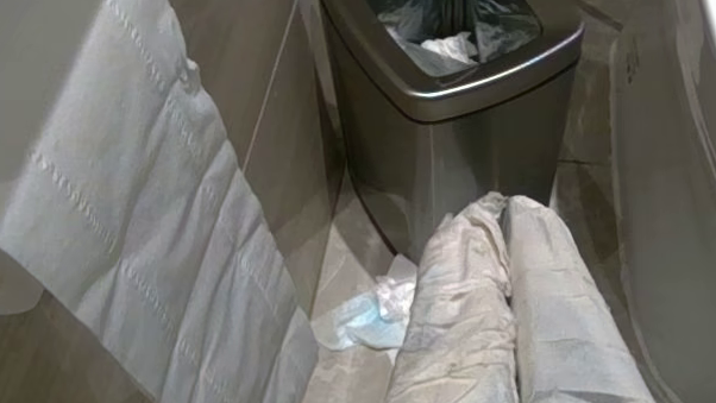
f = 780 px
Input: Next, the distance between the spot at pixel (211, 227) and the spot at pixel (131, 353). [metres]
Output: 0.06
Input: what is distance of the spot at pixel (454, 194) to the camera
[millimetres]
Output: 721
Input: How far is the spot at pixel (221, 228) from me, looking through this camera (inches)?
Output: 12
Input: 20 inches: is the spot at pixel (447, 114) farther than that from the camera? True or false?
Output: true
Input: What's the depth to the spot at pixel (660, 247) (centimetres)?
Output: 70
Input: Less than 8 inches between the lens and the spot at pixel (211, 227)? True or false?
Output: false
